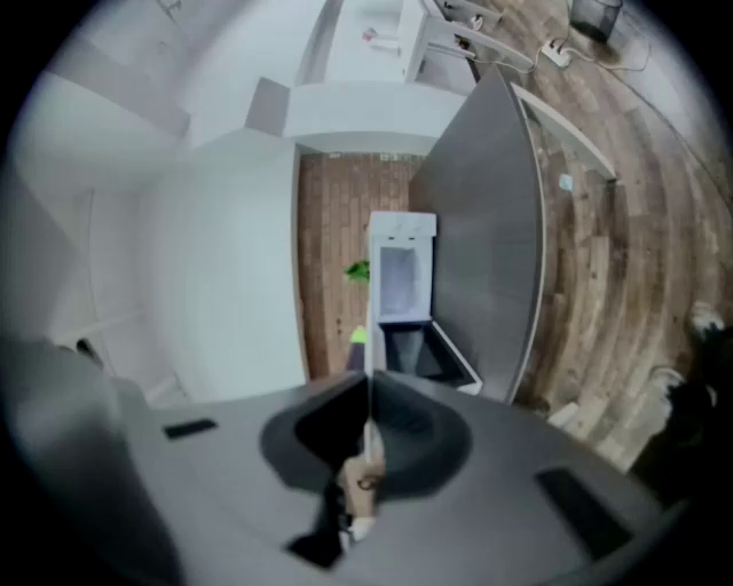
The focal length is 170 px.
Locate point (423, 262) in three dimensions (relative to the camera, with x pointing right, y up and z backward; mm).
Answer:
(210, 107, -652)

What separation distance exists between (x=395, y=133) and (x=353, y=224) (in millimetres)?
563

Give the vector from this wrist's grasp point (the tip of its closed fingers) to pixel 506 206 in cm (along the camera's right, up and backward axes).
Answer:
(28.4, 22.1, -16.6)

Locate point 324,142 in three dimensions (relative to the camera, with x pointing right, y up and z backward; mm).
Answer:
(-255, 843, -789)

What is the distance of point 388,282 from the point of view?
896 millimetres

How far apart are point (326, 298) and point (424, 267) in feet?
2.068

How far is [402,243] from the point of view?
630 millimetres

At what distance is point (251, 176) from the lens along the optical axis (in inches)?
30.50

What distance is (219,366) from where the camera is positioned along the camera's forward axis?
0.977 metres

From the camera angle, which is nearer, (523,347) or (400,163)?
(523,347)

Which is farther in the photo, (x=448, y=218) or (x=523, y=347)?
(x=448, y=218)

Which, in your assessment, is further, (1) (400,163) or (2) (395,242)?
(1) (400,163)

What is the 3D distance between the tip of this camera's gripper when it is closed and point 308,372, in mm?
1165

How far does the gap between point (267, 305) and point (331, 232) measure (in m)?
0.562

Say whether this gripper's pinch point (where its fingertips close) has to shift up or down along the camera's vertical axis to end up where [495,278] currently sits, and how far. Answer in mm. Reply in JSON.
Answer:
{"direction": "up", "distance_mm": 78}

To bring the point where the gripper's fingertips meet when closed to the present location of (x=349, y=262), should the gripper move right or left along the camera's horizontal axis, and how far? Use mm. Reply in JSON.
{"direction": "left", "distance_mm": 108}

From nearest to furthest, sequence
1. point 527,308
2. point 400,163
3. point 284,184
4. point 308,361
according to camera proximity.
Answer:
point 527,308 < point 284,184 < point 400,163 < point 308,361

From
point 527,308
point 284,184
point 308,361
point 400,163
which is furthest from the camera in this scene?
point 308,361

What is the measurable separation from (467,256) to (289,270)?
2.719 feet

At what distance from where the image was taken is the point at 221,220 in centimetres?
80.9

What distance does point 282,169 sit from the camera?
0.778 metres

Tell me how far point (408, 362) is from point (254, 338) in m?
0.954

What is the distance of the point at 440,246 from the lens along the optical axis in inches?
23.55

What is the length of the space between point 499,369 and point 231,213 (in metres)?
1.351

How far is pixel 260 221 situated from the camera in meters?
0.823

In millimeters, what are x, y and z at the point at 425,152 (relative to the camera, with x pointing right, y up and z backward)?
(348, 853, -875)

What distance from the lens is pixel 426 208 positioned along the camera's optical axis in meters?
0.699
